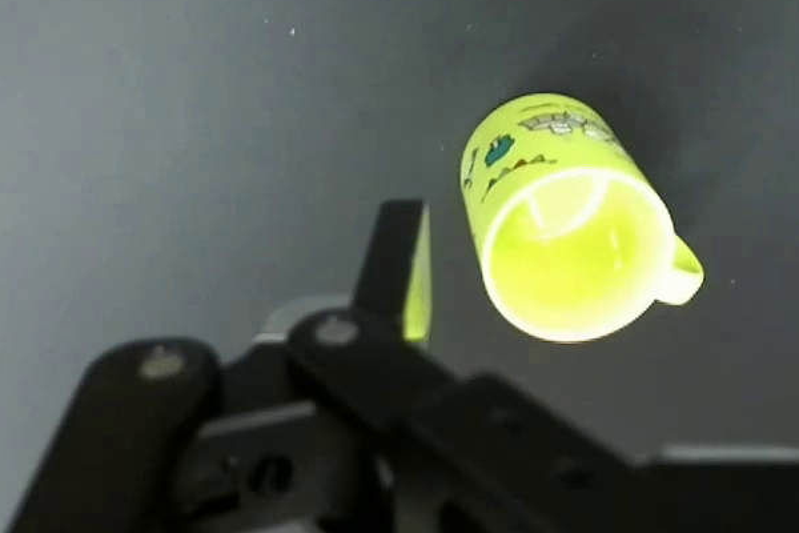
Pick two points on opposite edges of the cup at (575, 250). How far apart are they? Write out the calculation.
True size ≈ 12.2 cm
Edges: (495, 109), (621, 329)
Apparent size = sqrt((621 - 495)^2 + (329 - 109)^2) = 254 px
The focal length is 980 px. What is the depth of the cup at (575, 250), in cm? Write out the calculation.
Distance from the camera = focal length * true size / apparent size = 980 * 12.2 / 254 = 47.1 cm
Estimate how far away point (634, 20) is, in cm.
49.5
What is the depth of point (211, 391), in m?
0.106
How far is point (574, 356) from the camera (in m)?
0.568
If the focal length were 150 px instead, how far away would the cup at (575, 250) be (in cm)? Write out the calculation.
Distance from the camera = focal length * true size / apparent size = 150 * 12.2 / 254 = 7.2 cm
